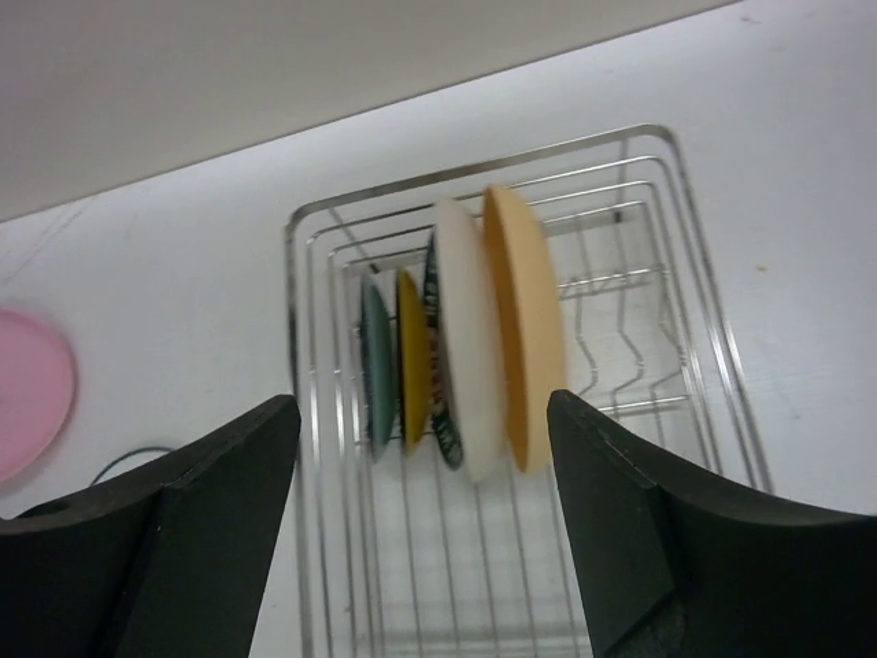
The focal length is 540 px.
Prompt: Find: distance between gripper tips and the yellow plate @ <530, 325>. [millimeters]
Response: Approximately 139 millimeters.

